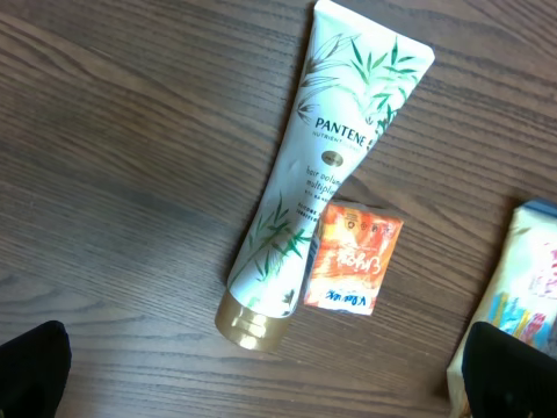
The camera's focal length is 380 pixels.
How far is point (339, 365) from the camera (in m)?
0.316
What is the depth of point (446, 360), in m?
0.327
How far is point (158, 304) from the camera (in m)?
0.281
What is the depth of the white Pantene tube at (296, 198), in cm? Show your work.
True size ~ 20.8 cm
Opposite edges: (231, 339), (378, 25)
Size in pixels = sqrt((378 - 231)**2 + (339 - 25)**2) = 347 px
Depth = focal length * true size / size in pixels = 380 * 20.8 / 347 = 22.8 cm
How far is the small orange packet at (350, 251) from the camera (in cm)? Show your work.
True size ~ 7.6 cm
Opposite edges: (330, 309), (366, 206)
Size in pixels = sqrt((366 - 330)**2 + (309 - 206)**2) = 109 px
Depth = focal length * true size / size in pixels = 380 * 7.6 / 109 = 26.5 cm
